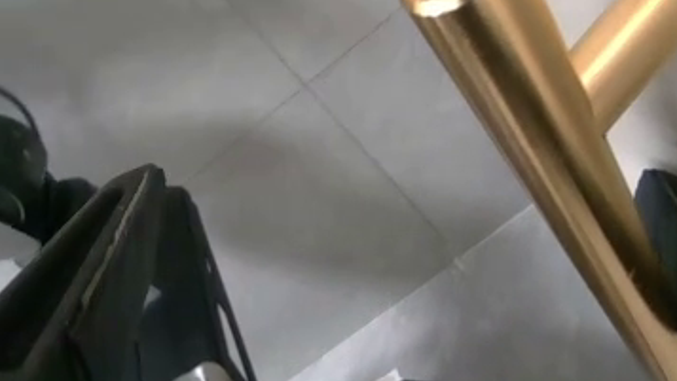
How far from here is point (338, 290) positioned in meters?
0.868

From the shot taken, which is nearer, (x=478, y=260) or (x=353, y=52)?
(x=353, y=52)

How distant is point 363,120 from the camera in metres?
0.700

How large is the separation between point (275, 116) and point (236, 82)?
0.060 metres

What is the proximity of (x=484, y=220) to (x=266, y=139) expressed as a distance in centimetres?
34.8

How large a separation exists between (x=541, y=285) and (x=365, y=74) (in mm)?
374

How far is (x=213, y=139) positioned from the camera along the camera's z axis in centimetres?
66.6

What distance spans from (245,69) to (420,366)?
1.543 ft

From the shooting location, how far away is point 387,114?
2.311ft

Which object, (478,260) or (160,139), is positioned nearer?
(160,139)

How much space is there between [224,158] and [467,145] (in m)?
0.296

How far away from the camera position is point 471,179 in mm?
803

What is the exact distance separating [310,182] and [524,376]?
14.03 inches

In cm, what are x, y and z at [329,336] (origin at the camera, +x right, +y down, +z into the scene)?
(-1.3, 21.9, 92.4)

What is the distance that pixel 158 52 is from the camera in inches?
23.37

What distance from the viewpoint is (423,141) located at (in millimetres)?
742

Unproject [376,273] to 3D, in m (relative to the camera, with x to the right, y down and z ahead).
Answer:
(0.054, 0.117, 0.867)

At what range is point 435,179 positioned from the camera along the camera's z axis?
78.7 cm

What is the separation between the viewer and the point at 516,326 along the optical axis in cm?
79.6

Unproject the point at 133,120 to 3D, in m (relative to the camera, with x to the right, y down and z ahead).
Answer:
(-0.206, -0.070, 0.632)
